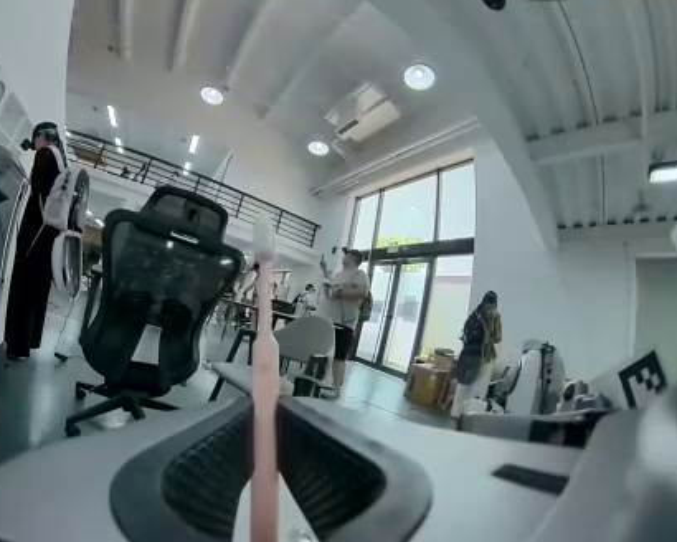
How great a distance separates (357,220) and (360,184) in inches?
37.98

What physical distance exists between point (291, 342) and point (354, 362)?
449.8cm

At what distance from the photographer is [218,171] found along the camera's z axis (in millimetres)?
6314

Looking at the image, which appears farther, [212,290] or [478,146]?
[478,146]

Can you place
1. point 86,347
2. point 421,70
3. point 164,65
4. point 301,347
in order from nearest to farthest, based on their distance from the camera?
point 86,347 → point 301,347 → point 421,70 → point 164,65

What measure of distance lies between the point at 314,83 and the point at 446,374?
606.0cm

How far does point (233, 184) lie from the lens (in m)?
6.139

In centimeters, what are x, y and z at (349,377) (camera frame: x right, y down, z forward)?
(22.7, 173.2, 397.5)

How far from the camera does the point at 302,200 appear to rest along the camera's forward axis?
7170mm

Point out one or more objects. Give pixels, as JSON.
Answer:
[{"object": "toothbrush", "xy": [263, 399]}]

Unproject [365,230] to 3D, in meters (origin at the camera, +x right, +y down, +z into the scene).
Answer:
(0.709, -1.030, 6.518)

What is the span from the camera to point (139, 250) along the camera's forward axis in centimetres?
62.4

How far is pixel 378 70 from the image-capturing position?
4372 mm

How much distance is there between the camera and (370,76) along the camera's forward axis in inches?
179.32

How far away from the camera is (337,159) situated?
7004 millimetres

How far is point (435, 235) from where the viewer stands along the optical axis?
201.27 inches

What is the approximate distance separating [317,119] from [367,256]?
3672 millimetres

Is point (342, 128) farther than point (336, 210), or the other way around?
point (336, 210)
